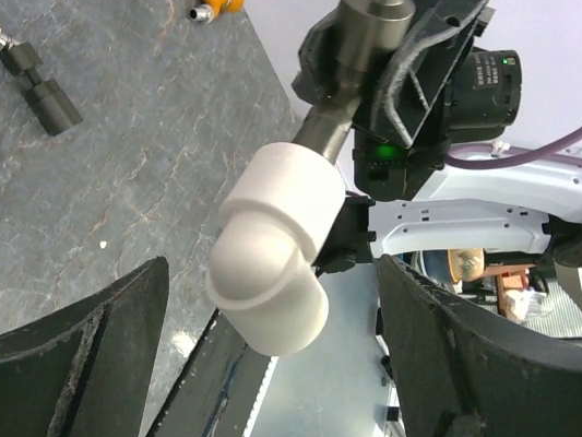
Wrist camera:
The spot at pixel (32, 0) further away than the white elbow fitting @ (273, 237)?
yep
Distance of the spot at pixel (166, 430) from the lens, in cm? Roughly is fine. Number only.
40
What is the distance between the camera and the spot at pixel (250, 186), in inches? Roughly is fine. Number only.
5
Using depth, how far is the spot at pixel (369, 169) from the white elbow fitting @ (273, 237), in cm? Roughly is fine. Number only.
25
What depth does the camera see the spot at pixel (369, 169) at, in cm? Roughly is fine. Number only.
36
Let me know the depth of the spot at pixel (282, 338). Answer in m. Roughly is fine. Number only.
0.13
